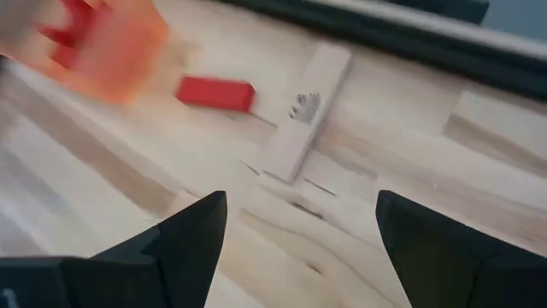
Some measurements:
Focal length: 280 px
Suppose the pale wooden wedge block at (326,69) is rotated so it points at the red block at (211,92). Does it then point right or left in the camera's view?
A: right
B: left
B: left
Putting the pale wooden wedge block at (326,69) into the spot the red block at (211,92) currently occupies means moving it which way in the image, right or left?
A: right
B: left
B: left
